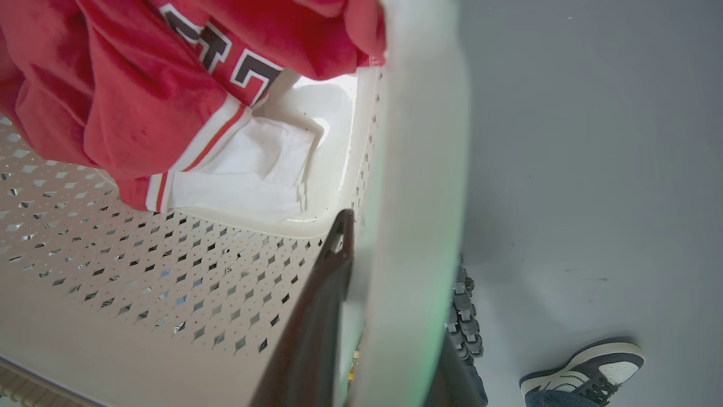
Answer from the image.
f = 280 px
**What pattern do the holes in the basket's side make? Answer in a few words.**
Rows of small diamond shapes.

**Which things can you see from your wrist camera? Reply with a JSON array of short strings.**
["laundry basket", "red garment", "white cloth", "shoe", "grey floor", "dark gripper"]

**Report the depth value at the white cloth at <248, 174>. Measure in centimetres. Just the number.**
25.7

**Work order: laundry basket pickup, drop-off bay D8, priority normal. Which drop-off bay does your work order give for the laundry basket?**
The work order gives drop-off bay D8.

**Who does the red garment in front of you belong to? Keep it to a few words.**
Can't tell from the photo.

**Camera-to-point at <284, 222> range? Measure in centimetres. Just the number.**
28.8

